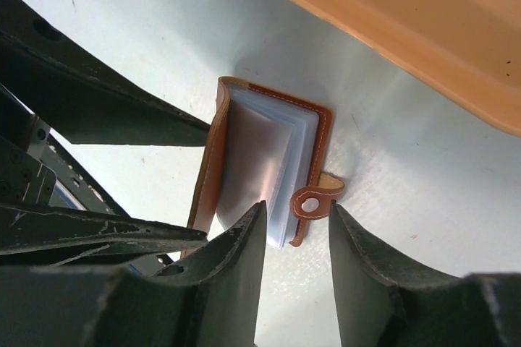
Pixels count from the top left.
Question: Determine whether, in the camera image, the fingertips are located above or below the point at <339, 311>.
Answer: In the camera image, the fingertips are above the point at <339, 311>.

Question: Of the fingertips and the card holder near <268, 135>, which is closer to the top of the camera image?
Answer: The card holder near <268, 135> is nearer the top of the camera image than the fingertips.

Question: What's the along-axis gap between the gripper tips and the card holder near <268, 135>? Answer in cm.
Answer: 4.5 centimetres ahead.

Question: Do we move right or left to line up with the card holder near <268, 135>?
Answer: Left, no doubt.

